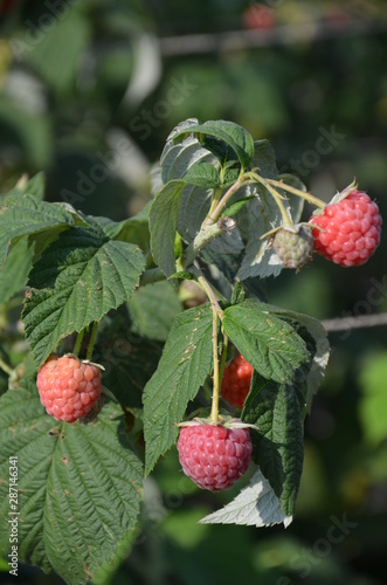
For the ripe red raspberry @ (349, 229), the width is 1.8 cm.
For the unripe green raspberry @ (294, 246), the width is 1.1 cm.
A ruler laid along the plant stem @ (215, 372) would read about 3.2 cm.
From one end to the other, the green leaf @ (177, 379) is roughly 4.9 cm.
